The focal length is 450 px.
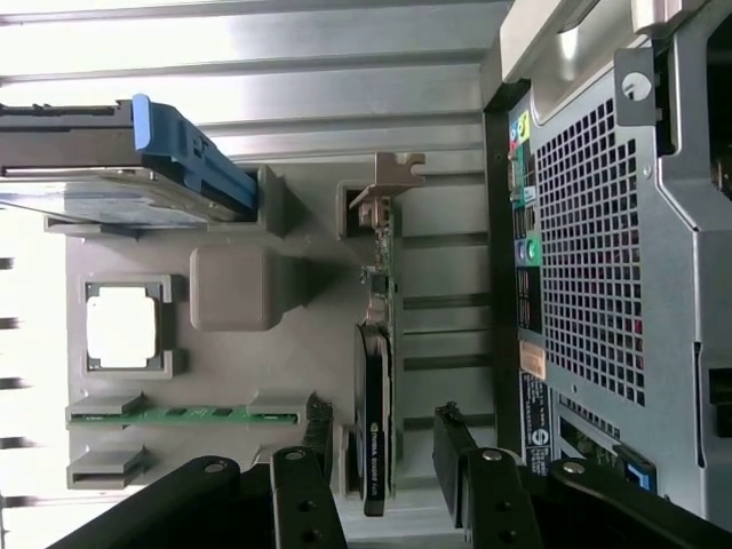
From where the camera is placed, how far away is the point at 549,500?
0.095 m

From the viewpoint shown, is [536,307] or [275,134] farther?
[275,134]

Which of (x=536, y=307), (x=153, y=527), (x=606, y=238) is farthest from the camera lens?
(x=536, y=307)

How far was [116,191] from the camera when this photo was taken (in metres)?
0.166

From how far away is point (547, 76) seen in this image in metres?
0.222

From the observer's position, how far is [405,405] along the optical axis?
0.969ft

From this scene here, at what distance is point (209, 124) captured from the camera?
29.5cm

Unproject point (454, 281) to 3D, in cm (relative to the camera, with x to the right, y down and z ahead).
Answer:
(5.8, 0.1, 29.4)

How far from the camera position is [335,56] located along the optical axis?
29.3 centimetres

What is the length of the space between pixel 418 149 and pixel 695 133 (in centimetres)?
17.3

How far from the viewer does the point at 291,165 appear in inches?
11.37

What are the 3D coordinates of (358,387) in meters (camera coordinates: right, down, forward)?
(-0.003, 0.056, 0.234)

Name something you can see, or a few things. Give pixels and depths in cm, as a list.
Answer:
- gpu [378, 378]: 21.4 cm

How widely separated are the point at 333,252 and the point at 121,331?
139 mm

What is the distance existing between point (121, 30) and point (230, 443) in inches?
11.12

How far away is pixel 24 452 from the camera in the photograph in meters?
0.301

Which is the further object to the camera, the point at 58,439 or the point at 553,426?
the point at 58,439

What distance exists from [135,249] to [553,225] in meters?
0.250
